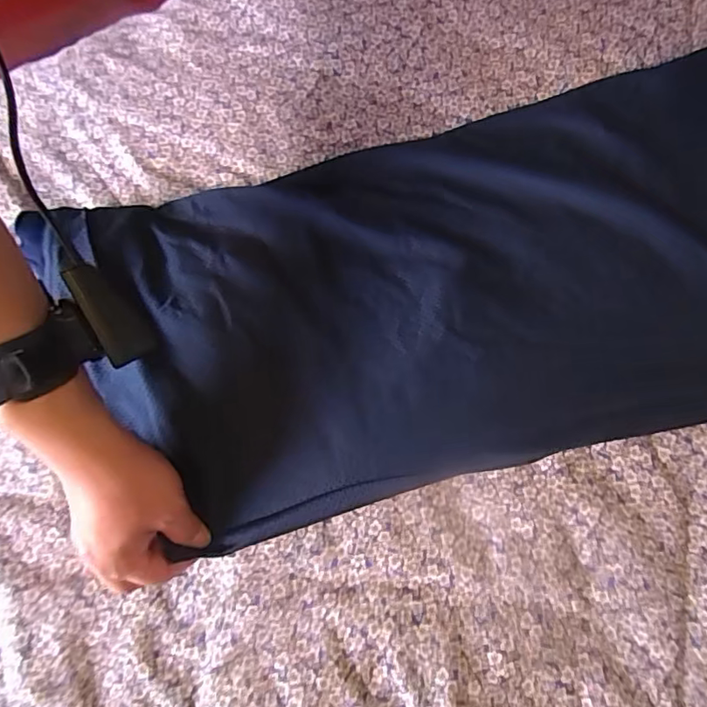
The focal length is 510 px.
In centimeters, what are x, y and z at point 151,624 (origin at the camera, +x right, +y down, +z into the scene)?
(-14.4, 19.9, 43.2)

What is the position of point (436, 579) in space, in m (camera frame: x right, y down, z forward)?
(0.069, 0.172, 0.404)

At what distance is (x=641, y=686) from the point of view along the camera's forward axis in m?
0.371

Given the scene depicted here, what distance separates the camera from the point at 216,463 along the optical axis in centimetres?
42.5

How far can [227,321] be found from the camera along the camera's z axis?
17.09 inches

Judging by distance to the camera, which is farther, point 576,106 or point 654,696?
point 576,106

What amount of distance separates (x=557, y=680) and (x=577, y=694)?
0.016m

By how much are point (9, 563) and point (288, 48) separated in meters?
0.489

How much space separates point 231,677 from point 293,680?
4.6 centimetres

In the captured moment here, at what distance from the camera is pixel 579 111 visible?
1.394 ft

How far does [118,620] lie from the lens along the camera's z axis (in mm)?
435

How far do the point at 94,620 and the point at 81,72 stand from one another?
0.484m

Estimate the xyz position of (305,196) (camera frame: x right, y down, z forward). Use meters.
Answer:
(-0.037, -0.138, 0.444)

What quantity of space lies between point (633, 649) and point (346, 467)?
0.258 m

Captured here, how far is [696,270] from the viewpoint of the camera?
397mm

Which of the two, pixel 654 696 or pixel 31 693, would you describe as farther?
pixel 31 693

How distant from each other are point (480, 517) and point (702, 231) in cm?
31.2

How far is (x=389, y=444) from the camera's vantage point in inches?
16.00

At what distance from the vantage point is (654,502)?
38.2 centimetres

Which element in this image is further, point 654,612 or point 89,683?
point 89,683

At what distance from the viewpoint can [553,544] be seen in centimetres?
39.4
